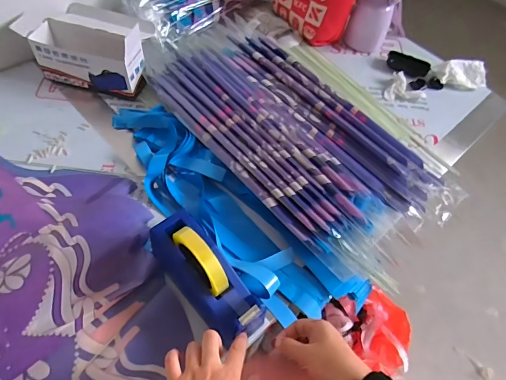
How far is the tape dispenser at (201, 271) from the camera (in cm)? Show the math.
Endpoints: (157, 223), (252, 343)
True span ≈ 22.2 cm
Span in pixels = sqrt((252 - 157)^2 + (343 - 223)^2) = 153 px
Focal length ≈ 380 px
Distance from the camera = focal length * true span / span in pixels = 380 * 22.2 / 153 = 55.1 cm
